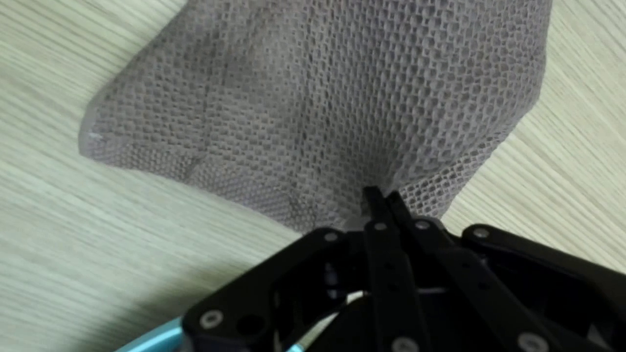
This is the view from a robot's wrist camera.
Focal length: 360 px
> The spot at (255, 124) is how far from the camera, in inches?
about 7.7 inches
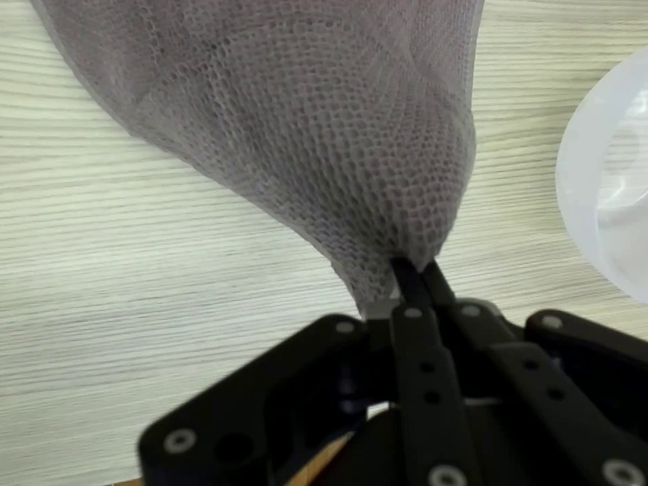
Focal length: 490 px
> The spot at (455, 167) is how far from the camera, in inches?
about 6.5 inches
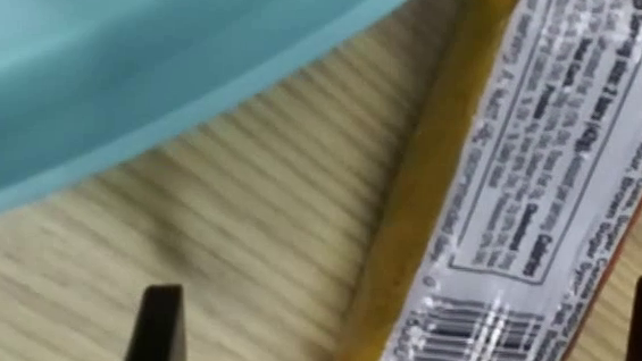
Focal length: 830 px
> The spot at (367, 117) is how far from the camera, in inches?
about 6.5 inches
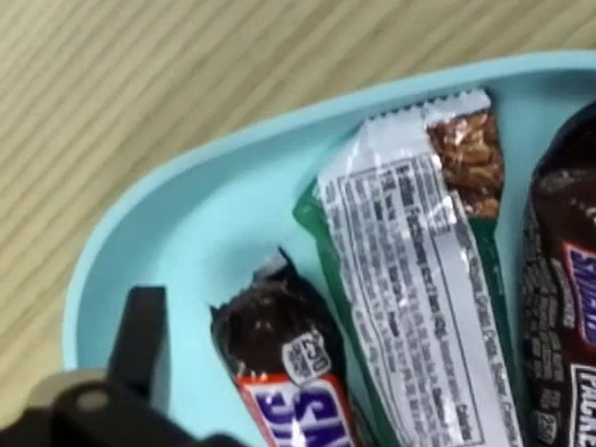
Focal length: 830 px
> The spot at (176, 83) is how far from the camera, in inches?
about 8.5 inches
